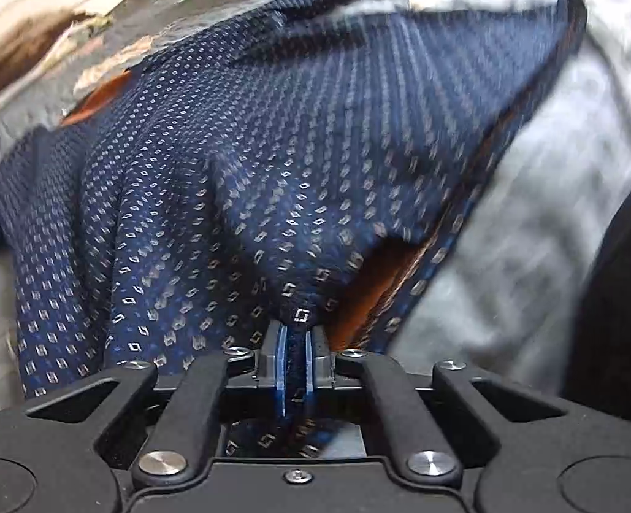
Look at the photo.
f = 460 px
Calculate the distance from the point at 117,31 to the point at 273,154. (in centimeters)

120.3 centimeters

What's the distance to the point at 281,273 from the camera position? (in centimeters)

19.7 centimeters

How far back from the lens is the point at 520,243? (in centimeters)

17.9 centimeters

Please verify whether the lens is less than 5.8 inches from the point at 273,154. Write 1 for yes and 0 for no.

0

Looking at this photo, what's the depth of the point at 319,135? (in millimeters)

281 millimeters

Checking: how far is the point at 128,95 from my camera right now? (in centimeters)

51.3 centimeters

